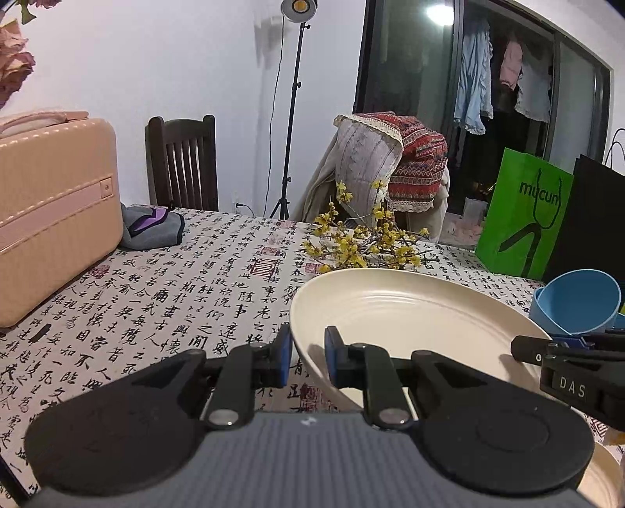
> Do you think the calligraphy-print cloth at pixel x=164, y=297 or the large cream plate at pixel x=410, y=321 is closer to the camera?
the large cream plate
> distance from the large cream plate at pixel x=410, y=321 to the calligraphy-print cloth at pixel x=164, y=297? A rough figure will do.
325 millimeters
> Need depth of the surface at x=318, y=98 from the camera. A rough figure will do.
1625 millimeters
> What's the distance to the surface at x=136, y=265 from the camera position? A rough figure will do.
436 millimeters
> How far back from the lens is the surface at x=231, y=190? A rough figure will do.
1564 millimeters
